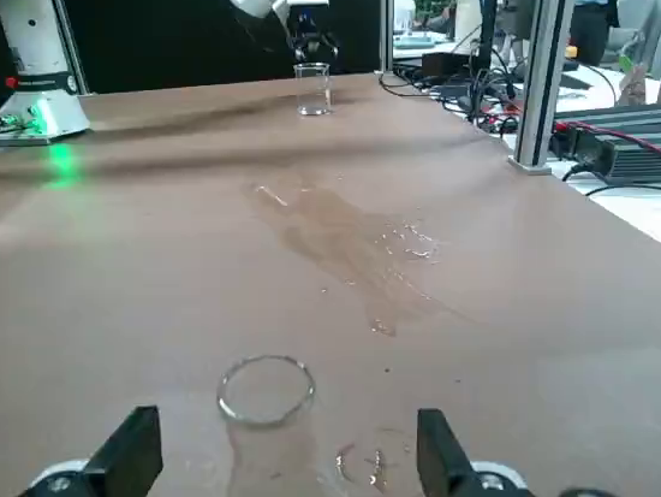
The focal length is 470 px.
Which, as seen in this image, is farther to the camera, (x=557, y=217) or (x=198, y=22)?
(x=198, y=22)

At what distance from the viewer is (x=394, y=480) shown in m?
0.29

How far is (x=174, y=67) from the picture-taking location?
68.26 inches

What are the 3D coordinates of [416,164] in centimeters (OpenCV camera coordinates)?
(15.2, -15.0, 83.2)

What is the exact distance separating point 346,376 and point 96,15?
1777mm

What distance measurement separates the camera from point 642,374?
1.195 ft

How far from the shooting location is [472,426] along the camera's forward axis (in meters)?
0.33

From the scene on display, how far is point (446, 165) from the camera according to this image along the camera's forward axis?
2.685 ft

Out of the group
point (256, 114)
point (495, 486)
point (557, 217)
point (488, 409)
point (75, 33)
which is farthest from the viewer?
point (75, 33)

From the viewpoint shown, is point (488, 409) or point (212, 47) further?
point (212, 47)

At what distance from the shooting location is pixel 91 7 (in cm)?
161.7

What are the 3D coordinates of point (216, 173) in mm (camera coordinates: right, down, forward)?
(-205, -135, 837)

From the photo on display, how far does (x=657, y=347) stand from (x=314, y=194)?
1.567ft

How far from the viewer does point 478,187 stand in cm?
72.5

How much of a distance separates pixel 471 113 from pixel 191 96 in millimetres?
960

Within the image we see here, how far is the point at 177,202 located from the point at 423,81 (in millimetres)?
1049

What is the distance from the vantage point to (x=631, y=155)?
0.70 meters

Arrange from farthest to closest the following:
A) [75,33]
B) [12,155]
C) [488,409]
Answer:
[75,33] > [12,155] > [488,409]

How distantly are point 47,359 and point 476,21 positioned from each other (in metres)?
1.93

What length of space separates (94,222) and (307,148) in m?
0.44

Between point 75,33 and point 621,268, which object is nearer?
point 621,268

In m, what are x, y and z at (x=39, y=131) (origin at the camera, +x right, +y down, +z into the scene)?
(-0.699, -0.280, 1.090)

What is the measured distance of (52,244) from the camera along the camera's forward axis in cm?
61.1
